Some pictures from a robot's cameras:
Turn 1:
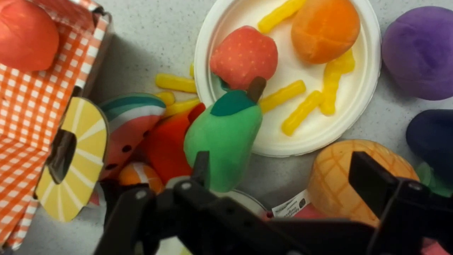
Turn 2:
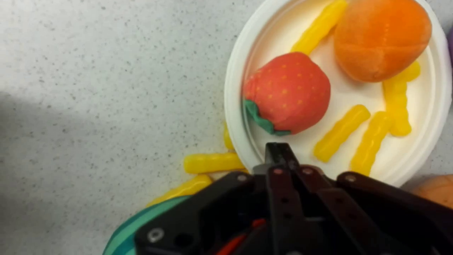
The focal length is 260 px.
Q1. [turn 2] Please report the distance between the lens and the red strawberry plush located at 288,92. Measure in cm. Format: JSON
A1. {"value_cm": 15}

